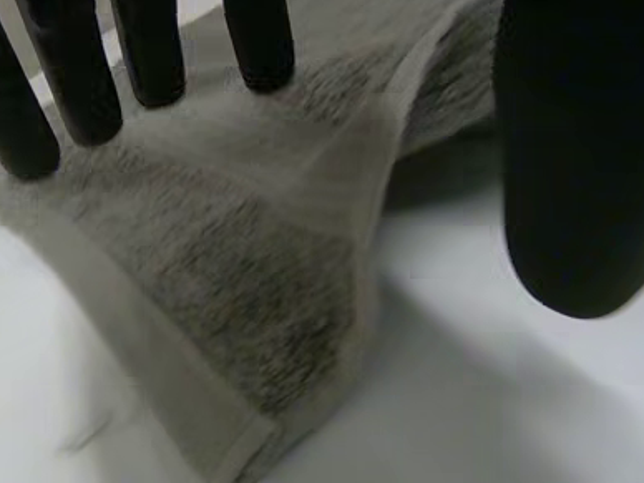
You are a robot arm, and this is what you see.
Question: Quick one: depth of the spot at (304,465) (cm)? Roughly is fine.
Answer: 14 cm

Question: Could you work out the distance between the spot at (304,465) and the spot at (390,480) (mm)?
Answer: 19 mm

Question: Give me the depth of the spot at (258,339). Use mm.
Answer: 165 mm

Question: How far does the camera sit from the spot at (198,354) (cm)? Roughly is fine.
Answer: 17 cm

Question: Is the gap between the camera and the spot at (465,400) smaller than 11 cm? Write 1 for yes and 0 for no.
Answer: 0

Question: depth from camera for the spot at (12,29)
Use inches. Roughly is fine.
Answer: 24 in

